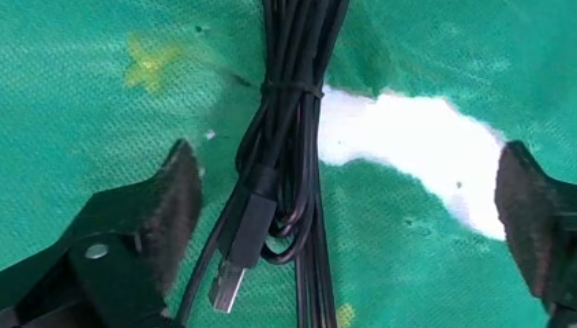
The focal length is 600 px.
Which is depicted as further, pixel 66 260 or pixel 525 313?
pixel 525 313

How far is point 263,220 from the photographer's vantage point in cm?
14.3

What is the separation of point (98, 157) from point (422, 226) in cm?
8.9

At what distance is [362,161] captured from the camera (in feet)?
0.536

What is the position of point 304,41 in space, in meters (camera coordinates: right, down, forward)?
(0.004, -0.030, 0.146)

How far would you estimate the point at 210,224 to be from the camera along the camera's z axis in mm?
155

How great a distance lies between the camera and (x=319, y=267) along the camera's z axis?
15.3 centimetres

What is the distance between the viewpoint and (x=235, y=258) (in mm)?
142

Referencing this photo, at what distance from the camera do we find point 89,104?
0.145 m

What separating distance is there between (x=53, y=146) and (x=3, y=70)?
0.021 m

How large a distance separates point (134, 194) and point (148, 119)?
28 millimetres

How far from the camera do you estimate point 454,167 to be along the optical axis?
6.71 inches

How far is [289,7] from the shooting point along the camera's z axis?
0.481 ft

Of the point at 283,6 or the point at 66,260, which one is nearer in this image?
the point at 66,260

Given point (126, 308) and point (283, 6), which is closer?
point (126, 308)

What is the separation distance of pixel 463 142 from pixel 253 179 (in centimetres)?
6.6

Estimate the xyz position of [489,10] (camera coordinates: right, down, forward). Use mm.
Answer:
(59, -45, 171)

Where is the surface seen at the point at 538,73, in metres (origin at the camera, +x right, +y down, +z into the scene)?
(0.076, -0.028, 0.177)

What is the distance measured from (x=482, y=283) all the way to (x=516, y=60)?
67 millimetres

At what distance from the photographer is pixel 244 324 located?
15.7 centimetres
